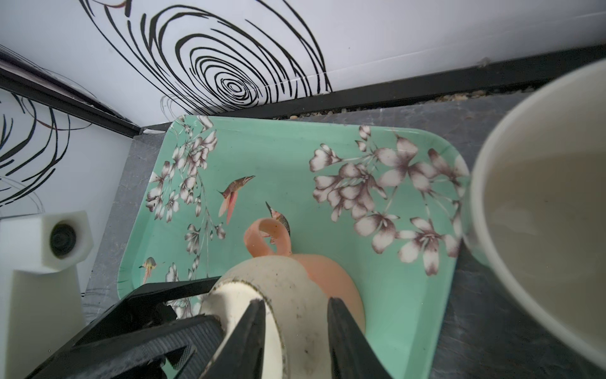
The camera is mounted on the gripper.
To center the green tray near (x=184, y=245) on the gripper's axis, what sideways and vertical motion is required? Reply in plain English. Move 16.8 centimeters left and 12.0 centimeters down.
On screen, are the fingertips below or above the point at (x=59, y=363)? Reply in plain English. The fingertips appear above the point at (x=59, y=363) in the image.
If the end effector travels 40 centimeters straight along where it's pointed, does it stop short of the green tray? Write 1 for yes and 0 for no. 0
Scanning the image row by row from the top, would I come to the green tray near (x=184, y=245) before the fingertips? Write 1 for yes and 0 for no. 1.
